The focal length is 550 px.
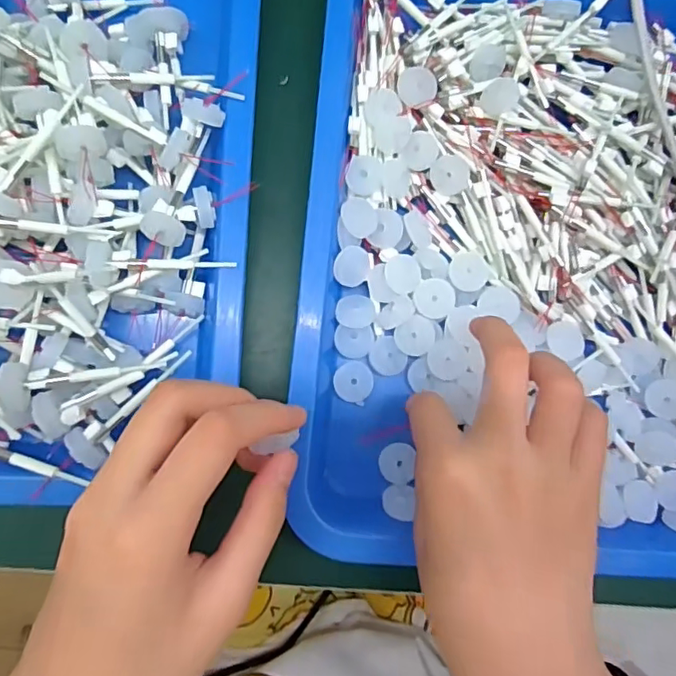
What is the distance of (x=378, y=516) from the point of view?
0.959ft

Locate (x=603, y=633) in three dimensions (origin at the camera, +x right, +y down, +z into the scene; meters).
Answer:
(0.506, 0.556, 1.099)

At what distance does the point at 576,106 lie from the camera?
29.9 cm

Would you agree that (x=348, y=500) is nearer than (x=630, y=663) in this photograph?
Yes

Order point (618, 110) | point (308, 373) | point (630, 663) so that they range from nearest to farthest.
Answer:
point (308, 373), point (618, 110), point (630, 663)

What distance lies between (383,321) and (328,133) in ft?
0.336

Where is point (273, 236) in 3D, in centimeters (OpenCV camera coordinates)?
(-4.1, -6.6, 34.9)

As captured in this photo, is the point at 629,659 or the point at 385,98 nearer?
the point at 385,98

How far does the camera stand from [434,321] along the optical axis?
0.947 ft

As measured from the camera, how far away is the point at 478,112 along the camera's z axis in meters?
0.295

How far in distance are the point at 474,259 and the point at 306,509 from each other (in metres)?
0.156

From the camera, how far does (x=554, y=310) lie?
303mm

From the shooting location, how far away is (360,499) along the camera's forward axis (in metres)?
0.295

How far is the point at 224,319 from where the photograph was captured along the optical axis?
10.58 inches

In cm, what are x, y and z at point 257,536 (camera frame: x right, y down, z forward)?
(-3.0, 7.3, 21.6)

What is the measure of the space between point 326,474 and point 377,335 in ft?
0.252

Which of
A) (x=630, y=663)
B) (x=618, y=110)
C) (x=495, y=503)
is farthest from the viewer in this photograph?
(x=630, y=663)

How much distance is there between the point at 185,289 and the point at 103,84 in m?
0.106

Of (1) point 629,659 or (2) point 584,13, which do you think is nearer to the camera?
(2) point 584,13

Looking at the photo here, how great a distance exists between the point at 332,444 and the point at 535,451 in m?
0.113

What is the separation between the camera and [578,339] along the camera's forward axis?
0.292 m

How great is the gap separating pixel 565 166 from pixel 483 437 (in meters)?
0.167

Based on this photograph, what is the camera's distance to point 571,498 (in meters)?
0.222
